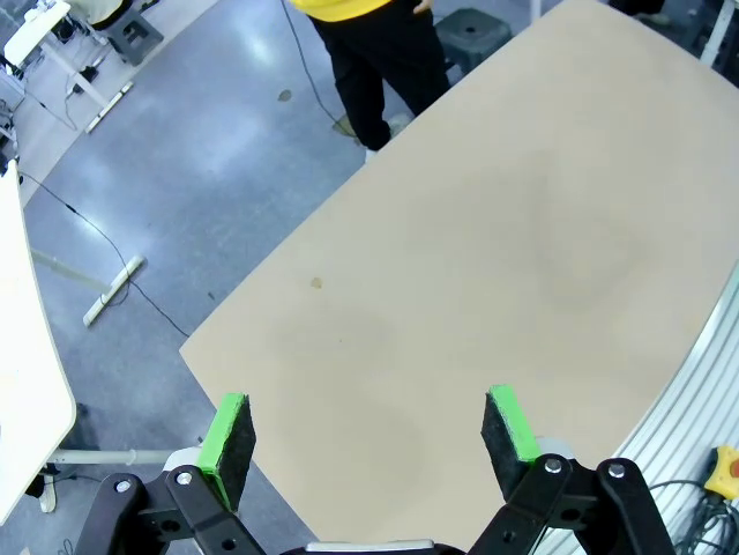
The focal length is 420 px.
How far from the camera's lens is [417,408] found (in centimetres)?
55.9

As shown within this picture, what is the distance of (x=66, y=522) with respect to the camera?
5.041 ft

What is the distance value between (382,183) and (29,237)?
2.919 meters

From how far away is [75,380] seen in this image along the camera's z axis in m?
1.797

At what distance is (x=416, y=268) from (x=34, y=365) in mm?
905

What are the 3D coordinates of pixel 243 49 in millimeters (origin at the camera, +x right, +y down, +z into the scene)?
(-797, -1506, 2304)

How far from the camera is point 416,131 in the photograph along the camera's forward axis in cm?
70.8

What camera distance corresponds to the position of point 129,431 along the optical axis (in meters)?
1.633

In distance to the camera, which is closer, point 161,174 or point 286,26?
point 161,174

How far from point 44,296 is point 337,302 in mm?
2414

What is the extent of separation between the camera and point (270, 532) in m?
1.343

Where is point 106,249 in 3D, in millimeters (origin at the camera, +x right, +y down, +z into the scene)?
(-1452, -200, 2015)

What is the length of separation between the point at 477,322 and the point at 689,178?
0.473 m

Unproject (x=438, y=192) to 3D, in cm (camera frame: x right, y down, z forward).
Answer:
(11.3, -14.9, 65.8)

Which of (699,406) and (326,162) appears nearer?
(699,406)

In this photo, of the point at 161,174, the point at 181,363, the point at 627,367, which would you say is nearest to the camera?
the point at 627,367

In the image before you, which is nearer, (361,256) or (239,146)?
(361,256)

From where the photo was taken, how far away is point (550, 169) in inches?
24.66

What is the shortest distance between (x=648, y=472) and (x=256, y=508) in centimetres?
132.9

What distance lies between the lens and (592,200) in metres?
0.593

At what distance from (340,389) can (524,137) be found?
20.21 inches

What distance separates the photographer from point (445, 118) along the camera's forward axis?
703 millimetres

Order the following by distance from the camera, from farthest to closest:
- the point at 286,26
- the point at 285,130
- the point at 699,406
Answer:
the point at 286,26 > the point at 285,130 > the point at 699,406
